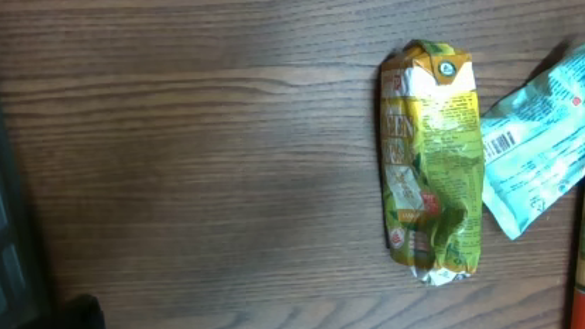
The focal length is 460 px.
- estimated depth of pixel x=249, y=230: 31.0 cm
- distance pixel x=182, y=134 to pixel x=318, y=124: 8.7 cm
- d(pixel x=125, y=319, pixel x=146, y=188): 9.0 cm
- pixel x=182, y=134 distance from viewpoint: 30.0 cm
- distance from pixel x=427, y=325 to pixel x=171, y=211: 19.7 cm
- sensor-to-pixel x=171, y=211 distance: 30.7 cm
- measured depth of pixel x=146, y=188: 30.4 cm
